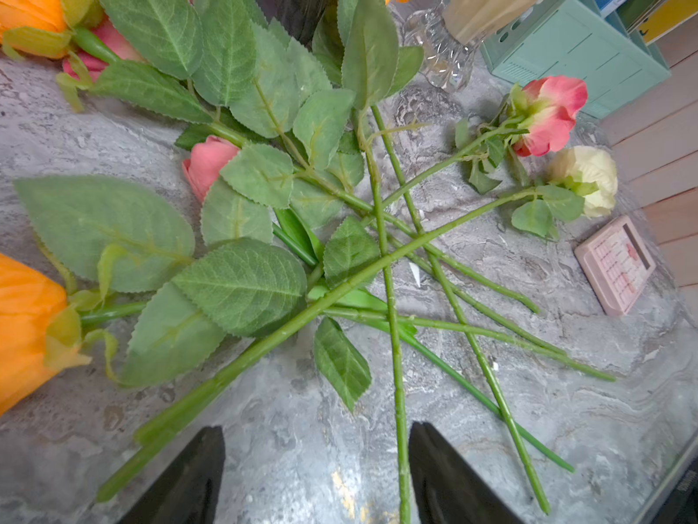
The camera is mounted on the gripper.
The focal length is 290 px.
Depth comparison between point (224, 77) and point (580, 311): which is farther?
Point (580, 311) is further away.
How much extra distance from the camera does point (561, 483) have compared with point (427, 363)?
I'd say 3.3 cm.
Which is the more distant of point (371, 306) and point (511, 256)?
I'd go with point (511, 256).
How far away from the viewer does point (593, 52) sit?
It's about 41.1 cm away.
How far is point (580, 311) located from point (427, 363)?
Looks like 22.5 cm.
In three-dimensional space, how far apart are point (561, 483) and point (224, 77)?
Somewhere around 34.1 cm.
